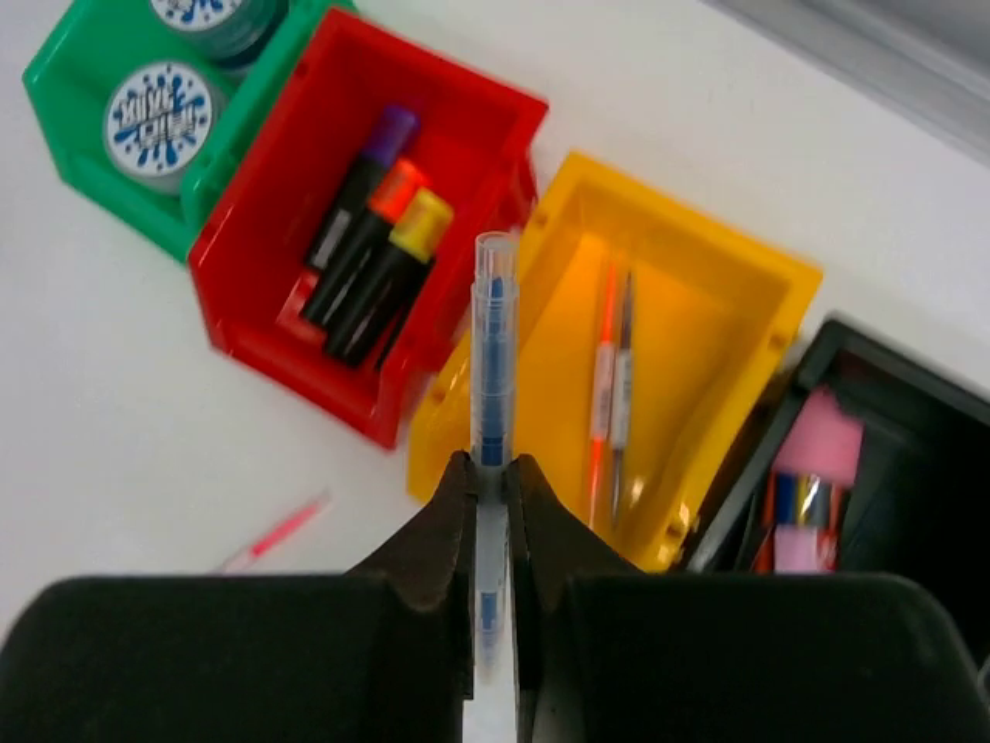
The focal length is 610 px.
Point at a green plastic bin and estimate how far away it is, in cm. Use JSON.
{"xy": [101, 39], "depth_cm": 31.9}
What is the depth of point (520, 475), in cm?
12.5
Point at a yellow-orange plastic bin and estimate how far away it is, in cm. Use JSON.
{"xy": [723, 301], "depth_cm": 31.4}
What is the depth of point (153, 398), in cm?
36.5
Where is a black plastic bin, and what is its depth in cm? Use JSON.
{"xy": [916, 522], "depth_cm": 29.1}
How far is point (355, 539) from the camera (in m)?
0.340
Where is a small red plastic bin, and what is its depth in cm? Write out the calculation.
Position in the image: (356, 68)
Edges: (277, 378), (456, 63)
Apparent size = sqrt((456 - 277)^2 + (378 - 63)^2) = 362 px
Real size: about 17.7 cm
Depth = focal length * real size / apparent size = 610 * 17.7 / 362 = 29.8 cm
